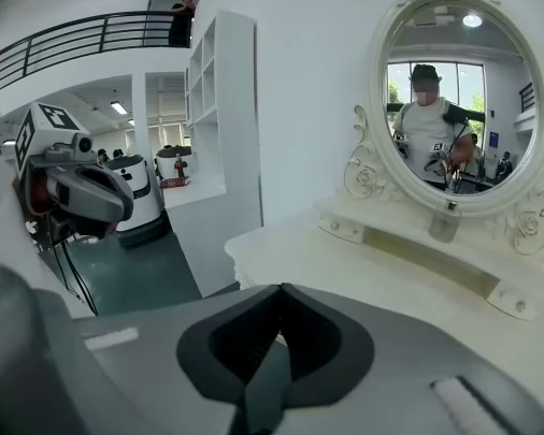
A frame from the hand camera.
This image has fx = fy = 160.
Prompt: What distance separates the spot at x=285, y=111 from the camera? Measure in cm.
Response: 76.3 cm.

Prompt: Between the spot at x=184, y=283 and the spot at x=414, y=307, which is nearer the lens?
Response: The spot at x=414, y=307.

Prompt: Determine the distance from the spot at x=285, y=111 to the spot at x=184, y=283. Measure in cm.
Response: 152.9 cm.

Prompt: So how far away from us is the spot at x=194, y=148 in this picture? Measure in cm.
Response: 153.0 cm.

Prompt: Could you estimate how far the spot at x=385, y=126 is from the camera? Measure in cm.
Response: 38.9 cm.

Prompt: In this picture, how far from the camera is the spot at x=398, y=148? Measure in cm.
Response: 38.6 cm.

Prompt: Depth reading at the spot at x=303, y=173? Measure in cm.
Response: 79.8 cm.

